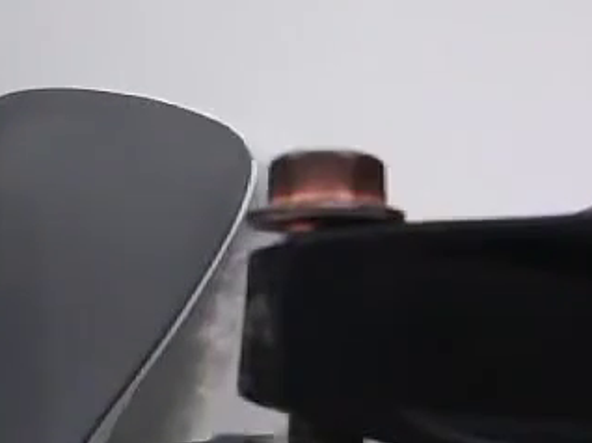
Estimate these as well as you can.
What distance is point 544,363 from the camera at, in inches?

4.0 in.

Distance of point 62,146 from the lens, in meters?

1.055 m.

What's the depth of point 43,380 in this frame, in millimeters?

938 mm.

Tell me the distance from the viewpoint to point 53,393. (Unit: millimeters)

923 mm.

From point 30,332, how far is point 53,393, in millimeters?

86 mm.

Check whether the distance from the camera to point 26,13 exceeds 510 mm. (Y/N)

Y.

